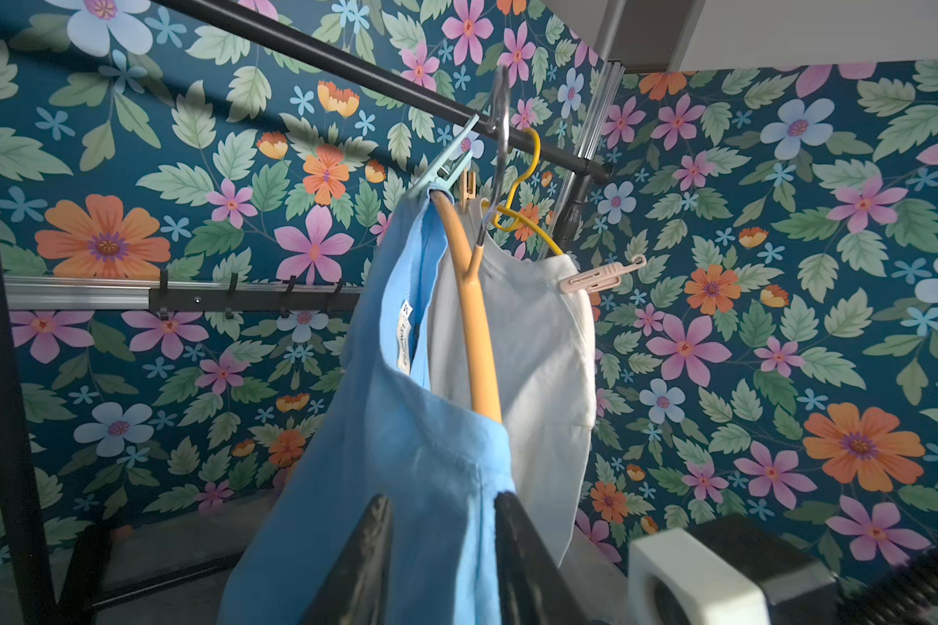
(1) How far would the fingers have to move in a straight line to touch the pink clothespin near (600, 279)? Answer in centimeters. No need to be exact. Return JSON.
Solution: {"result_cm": 30}
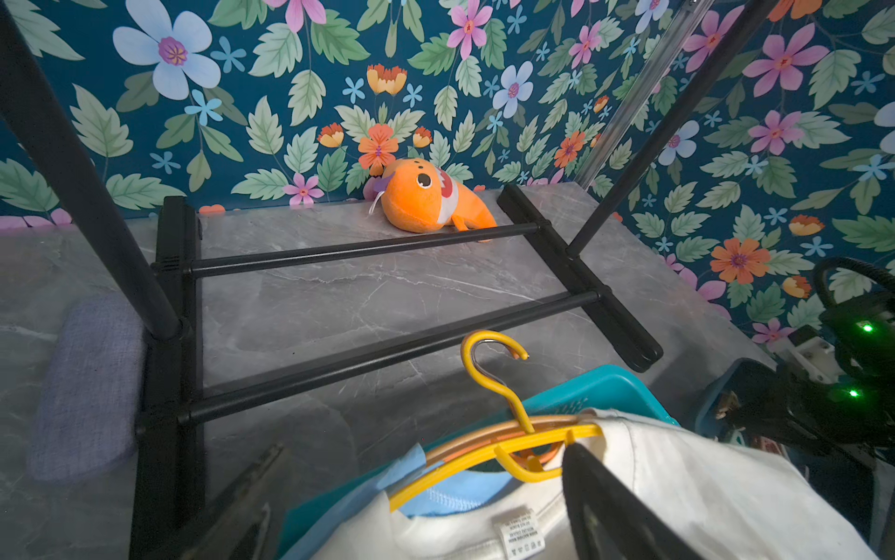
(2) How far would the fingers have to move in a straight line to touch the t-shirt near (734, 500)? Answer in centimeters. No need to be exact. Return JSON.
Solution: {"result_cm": 26}
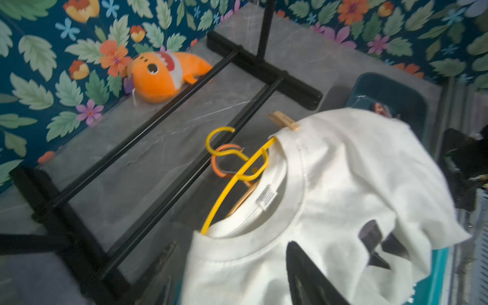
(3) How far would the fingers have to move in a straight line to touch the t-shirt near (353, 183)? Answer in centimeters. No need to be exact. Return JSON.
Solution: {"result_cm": 22}
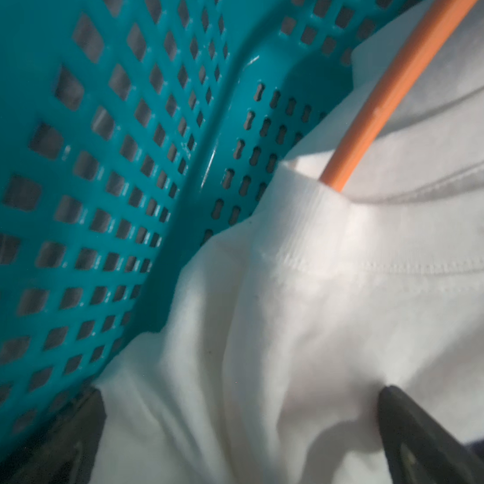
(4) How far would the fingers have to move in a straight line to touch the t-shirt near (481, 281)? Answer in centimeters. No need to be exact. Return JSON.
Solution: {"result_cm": 8}
